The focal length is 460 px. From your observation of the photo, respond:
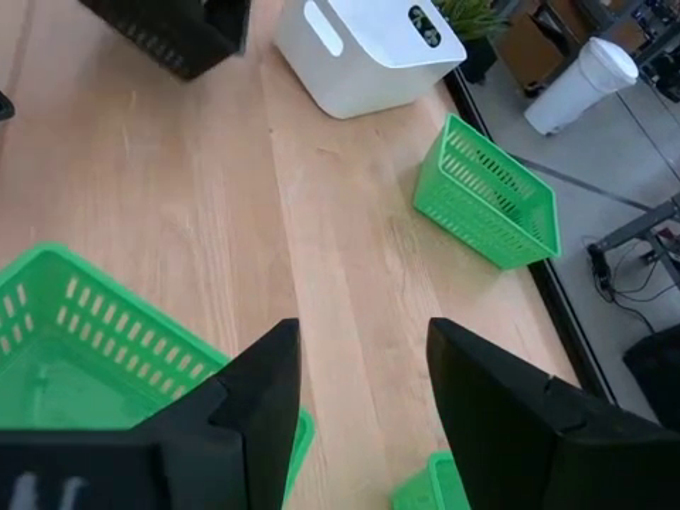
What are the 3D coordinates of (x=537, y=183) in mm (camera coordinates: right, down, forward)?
(214, -78, 506)

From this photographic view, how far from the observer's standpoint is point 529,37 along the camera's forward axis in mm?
3369

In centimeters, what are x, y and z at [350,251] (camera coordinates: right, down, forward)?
(0.8, -0.3, 37.3)

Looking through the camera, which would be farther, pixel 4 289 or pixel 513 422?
pixel 4 289

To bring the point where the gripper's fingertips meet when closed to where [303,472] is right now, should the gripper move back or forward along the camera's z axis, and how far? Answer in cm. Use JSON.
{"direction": "forward", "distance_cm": 14.9}

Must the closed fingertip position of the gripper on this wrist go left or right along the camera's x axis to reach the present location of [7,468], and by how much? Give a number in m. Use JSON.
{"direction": "left", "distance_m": 0.031}

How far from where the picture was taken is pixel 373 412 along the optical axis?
0.303m

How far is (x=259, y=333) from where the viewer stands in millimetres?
290

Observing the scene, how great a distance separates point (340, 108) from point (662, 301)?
8.522ft

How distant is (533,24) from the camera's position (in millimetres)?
3338

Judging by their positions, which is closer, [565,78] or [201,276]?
[201,276]

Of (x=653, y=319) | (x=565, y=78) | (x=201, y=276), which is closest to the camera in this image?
(x=201, y=276)

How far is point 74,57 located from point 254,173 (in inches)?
6.09

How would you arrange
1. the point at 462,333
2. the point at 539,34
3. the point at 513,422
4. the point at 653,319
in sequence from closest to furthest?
the point at 513,422 → the point at 462,333 → the point at 653,319 → the point at 539,34

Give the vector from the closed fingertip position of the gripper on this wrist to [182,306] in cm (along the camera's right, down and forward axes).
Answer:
(-10.1, 1.2, 16.1)

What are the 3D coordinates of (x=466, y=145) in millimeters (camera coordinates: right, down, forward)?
(134, -117, 492)

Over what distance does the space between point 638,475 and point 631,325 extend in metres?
2.743

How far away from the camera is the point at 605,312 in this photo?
2294 mm

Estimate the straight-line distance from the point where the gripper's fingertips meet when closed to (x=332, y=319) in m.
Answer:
0.219

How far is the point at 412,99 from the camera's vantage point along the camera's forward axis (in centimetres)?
54.7

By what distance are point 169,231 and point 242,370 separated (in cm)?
24.1

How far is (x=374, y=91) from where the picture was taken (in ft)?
1.454

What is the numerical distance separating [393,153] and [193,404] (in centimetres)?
44.7

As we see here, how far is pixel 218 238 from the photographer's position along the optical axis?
0.311m

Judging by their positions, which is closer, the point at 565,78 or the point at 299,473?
the point at 299,473

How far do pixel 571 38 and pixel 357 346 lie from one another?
3604mm

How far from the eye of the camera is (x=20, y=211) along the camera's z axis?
24.8 centimetres
